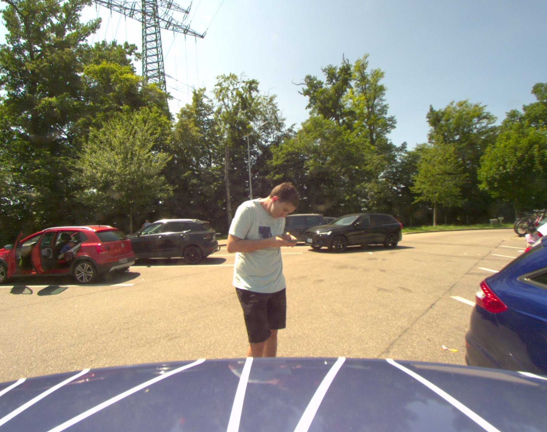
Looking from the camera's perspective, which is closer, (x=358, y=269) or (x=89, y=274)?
(x=89, y=274)

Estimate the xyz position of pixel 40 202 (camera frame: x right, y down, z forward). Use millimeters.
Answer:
(-17314, -981, 18725)

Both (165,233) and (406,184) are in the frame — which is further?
(406,184)

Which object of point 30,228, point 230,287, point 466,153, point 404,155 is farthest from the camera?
point 466,153

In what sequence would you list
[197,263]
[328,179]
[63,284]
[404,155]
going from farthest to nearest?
[404,155]
[328,179]
[197,263]
[63,284]

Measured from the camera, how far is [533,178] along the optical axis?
26.1 meters

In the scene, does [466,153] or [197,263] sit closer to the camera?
[197,263]

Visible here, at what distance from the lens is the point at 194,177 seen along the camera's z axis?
81.0 ft

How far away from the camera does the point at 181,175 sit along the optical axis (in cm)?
2274

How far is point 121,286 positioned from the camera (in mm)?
6745

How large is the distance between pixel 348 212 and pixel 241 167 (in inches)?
535

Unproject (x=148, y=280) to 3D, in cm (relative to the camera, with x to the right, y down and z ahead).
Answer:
(-362, 184, 749)

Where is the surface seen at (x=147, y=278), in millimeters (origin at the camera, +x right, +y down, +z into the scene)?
(-3806, 1855, 7789)

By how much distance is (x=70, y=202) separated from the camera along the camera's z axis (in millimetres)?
19051

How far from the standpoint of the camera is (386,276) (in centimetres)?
768

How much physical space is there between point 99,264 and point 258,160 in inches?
972

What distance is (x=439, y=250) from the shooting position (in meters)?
12.8

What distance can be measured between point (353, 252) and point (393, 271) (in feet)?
13.8

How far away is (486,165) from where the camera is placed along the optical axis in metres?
29.4

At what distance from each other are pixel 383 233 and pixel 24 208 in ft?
79.3

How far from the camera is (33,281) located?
19.2 feet

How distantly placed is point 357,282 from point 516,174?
27.8 m

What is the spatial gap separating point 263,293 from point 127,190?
54.6 ft
